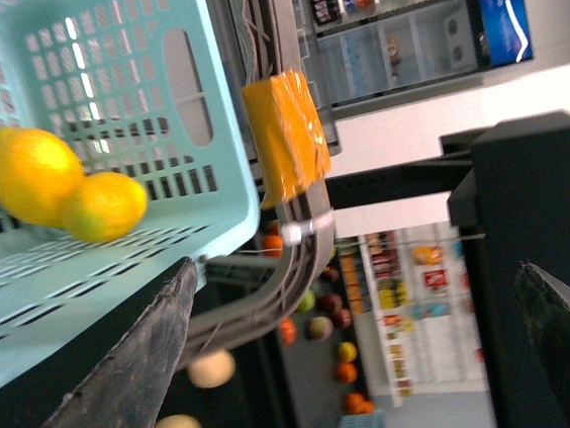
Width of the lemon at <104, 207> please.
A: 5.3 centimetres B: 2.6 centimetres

A: 5.3 centimetres

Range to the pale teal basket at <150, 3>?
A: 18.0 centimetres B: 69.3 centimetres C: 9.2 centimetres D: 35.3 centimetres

D: 35.3 centimetres

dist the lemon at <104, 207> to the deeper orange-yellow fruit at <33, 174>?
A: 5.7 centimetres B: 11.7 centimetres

A: 5.7 centimetres

